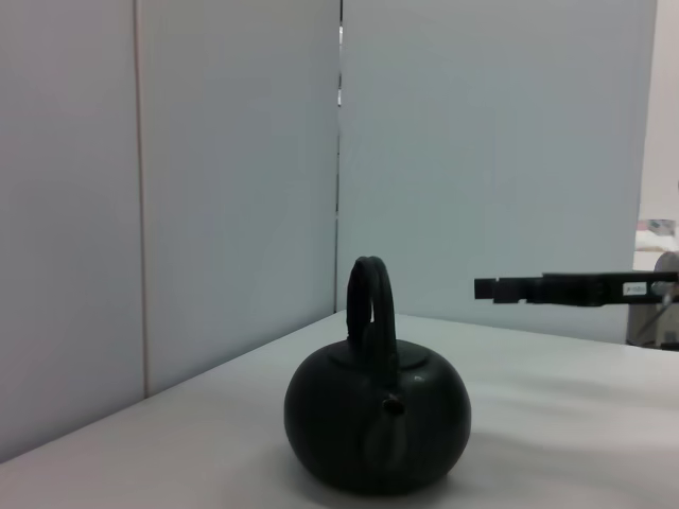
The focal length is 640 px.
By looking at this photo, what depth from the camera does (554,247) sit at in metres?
0.84

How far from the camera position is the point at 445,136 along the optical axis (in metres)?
0.88

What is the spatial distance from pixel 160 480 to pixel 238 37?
1.513 feet

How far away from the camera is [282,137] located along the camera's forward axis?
0.80 meters

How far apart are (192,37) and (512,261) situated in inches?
19.48

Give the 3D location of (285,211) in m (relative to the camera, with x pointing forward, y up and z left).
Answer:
(0.818, 0.058, 0.059)

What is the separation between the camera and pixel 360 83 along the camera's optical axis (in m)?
0.92

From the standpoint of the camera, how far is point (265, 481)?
0.46 m

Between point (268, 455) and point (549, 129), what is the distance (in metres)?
0.55

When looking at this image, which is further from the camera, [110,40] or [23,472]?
[110,40]

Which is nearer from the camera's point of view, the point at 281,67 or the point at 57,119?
the point at 57,119

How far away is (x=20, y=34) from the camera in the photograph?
466 mm

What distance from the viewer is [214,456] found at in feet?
1.62

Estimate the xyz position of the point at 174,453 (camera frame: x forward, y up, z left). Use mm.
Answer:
(499, -151, 121)

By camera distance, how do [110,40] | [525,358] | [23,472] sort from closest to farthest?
[23,472] → [110,40] → [525,358]

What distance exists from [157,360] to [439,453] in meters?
0.32

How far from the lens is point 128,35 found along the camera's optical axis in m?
0.56

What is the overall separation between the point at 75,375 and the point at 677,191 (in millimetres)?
2308

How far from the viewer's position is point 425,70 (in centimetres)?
87.4

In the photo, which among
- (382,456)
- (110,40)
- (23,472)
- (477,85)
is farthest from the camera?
(477,85)

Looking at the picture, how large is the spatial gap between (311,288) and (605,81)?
45.4cm

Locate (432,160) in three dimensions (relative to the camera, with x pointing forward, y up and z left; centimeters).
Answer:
(88.9, 13.3, -13.8)

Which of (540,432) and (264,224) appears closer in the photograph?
(540,432)
